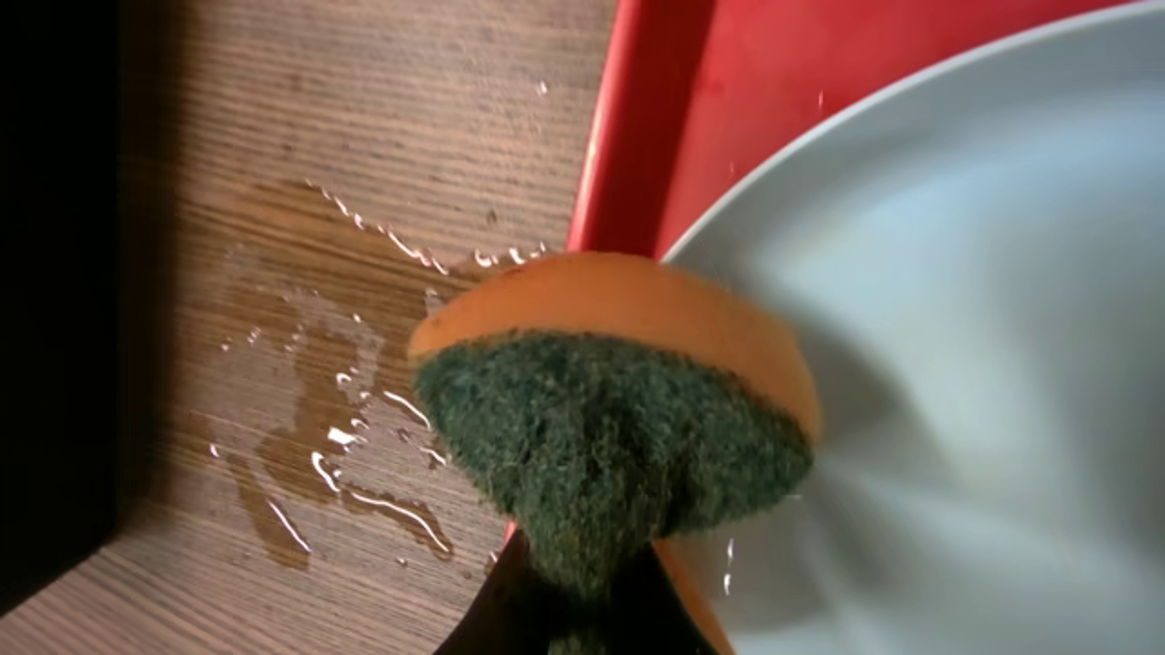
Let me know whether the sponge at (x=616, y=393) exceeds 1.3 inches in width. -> yes
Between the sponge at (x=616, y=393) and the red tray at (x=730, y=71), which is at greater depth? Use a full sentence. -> Of the sponge at (x=616, y=393) and the red tray at (x=730, y=71), the camera is farther from the red tray.
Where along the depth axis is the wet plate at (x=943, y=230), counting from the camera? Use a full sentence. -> The distance between the lens and the wet plate at (x=943, y=230) is 3.9 inches.
